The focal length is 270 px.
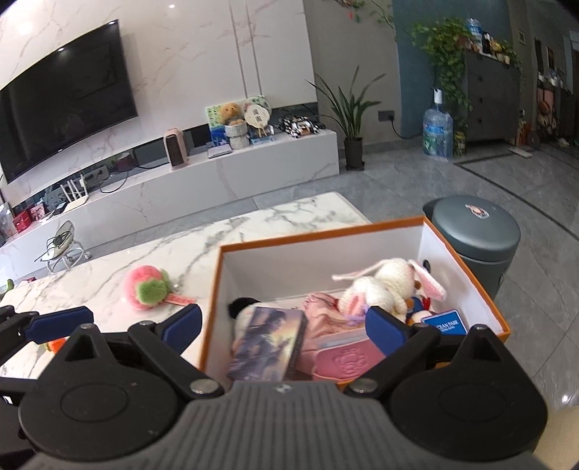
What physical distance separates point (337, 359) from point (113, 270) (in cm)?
55.7

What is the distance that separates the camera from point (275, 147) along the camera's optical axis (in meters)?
1.563

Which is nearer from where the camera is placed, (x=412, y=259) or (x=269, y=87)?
(x=412, y=259)

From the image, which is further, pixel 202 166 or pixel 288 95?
pixel 288 95

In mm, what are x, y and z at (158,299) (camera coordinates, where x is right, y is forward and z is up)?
(-214, 418, -96)

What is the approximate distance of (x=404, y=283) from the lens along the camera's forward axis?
0.952 feet

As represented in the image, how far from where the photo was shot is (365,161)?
1.944 metres

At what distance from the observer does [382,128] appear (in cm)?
200.0

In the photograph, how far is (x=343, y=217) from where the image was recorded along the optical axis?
589 mm

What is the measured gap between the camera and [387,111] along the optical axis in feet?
6.317

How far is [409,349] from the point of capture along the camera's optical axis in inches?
2.84

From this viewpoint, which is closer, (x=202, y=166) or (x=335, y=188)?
(x=202, y=166)

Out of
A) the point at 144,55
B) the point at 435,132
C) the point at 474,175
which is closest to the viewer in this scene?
the point at 144,55

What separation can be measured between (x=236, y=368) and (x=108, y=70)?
1750 mm

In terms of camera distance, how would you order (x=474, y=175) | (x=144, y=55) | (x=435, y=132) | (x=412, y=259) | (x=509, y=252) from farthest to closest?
1. (x=435, y=132)
2. (x=474, y=175)
3. (x=144, y=55)
4. (x=509, y=252)
5. (x=412, y=259)

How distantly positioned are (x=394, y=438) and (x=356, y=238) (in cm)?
32.7

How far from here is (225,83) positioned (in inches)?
58.62

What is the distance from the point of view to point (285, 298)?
1.363 feet

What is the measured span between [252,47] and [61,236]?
5.493ft

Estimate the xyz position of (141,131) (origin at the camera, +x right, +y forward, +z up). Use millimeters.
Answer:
(-933, 1480, 723)

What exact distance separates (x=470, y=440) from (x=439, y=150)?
90.30 inches

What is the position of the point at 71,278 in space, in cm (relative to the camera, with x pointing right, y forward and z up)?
(-56.1, 54.6, -9.4)

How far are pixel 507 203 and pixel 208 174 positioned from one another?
185.8 centimetres
